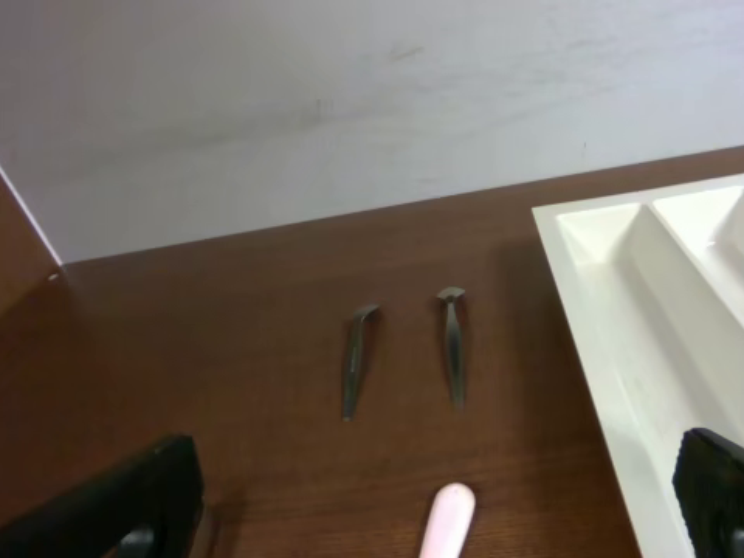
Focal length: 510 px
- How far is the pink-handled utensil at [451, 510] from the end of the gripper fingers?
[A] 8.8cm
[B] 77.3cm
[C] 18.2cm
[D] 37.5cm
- C
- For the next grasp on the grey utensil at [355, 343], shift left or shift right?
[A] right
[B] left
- B
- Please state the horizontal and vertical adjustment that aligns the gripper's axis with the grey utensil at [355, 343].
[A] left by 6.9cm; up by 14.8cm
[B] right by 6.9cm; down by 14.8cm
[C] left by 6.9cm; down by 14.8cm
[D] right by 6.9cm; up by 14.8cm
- C
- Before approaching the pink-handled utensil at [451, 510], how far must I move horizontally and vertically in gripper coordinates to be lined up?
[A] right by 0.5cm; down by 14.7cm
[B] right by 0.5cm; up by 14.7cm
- A
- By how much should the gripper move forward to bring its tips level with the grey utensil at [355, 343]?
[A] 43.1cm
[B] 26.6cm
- B
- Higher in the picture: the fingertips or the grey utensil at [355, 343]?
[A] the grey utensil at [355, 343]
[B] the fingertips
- A
